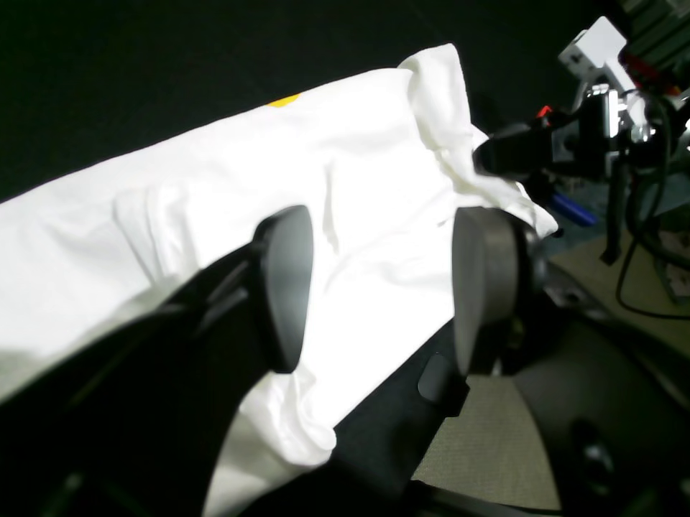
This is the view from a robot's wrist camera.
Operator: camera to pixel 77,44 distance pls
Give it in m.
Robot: 0.244 m
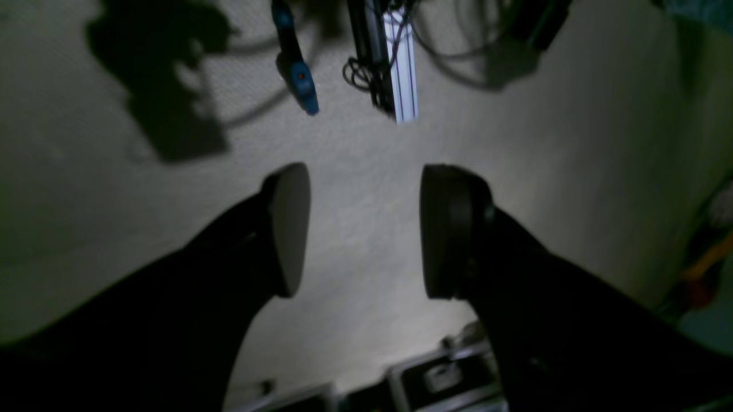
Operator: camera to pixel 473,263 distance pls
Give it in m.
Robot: 0.083 m
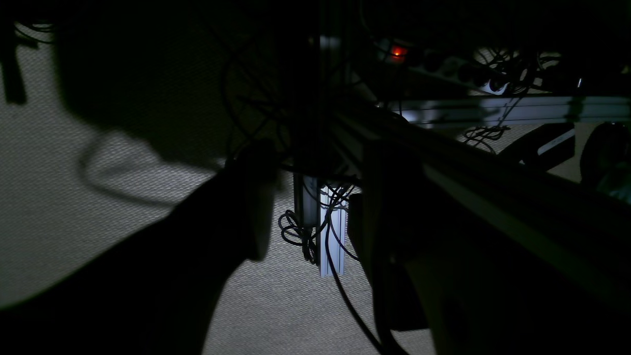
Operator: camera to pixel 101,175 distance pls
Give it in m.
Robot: 0.507 m
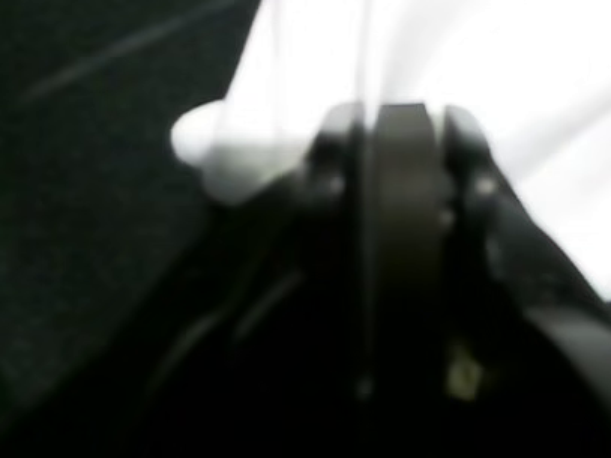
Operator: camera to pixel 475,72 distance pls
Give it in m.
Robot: 0.131 m
